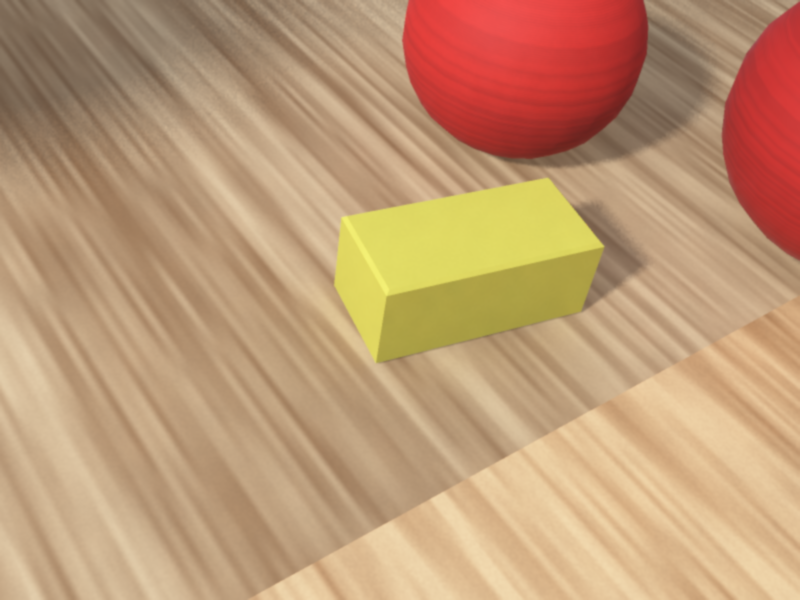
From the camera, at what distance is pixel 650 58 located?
0.333 metres

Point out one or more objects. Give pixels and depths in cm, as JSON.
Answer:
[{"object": "block", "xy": [463, 267], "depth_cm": 21.4}]

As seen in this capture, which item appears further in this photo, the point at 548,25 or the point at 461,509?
the point at 548,25

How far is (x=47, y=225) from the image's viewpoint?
0.240 meters

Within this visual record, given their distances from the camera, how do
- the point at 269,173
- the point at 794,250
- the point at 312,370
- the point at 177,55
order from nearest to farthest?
the point at 312,370
the point at 794,250
the point at 269,173
the point at 177,55

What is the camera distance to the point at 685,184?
0.285 metres

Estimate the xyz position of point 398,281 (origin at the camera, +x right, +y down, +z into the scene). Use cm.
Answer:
(0.0, -0.4, 20.8)

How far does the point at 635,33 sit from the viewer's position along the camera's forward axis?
0.251 metres

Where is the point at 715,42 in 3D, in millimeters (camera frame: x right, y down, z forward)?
(111, -90, 346)

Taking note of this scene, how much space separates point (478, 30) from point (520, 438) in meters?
0.101

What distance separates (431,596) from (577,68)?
133 mm

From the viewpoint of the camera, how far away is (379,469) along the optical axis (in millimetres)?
202

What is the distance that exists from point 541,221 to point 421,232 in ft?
0.096

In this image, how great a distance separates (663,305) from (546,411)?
0.050 m

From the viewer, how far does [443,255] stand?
216 mm

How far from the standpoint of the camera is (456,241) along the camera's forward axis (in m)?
0.219

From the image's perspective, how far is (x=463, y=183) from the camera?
0.893 feet

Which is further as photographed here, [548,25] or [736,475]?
[548,25]
